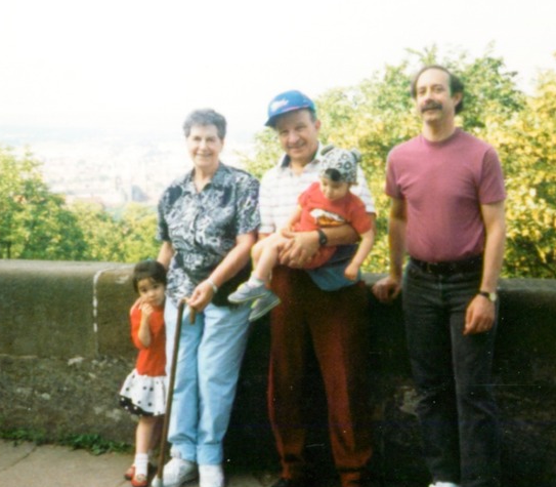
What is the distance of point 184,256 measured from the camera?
3.48 meters

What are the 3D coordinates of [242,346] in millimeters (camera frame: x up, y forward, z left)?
(-473, 3505, 166)

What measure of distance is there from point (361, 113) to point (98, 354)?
2757 cm

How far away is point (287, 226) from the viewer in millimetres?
3112

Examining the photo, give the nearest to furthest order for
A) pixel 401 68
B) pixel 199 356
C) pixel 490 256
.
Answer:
pixel 490 256 < pixel 199 356 < pixel 401 68

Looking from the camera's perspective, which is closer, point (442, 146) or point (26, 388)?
point (442, 146)

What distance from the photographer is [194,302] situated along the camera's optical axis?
10.8 ft

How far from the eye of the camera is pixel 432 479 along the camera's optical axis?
10.8ft

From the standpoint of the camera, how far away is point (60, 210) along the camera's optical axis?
37.8 meters

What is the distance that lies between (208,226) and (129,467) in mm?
1270

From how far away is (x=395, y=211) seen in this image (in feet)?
10.5

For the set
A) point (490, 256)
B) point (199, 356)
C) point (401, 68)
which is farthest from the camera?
point (401, 68)

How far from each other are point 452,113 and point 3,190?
36980 millimetres

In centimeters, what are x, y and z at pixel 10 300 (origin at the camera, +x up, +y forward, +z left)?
(-30, 402, 141)

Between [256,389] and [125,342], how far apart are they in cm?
71

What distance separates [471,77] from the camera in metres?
29.2

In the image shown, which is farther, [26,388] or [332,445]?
[26,388]

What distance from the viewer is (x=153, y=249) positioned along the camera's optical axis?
47221mm

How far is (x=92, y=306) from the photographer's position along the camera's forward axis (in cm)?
387

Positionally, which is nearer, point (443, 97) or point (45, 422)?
point (443, 97)

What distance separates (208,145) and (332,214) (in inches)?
30.1

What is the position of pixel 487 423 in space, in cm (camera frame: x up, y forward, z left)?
(-70, 293, -81)

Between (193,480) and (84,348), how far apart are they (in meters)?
0.91
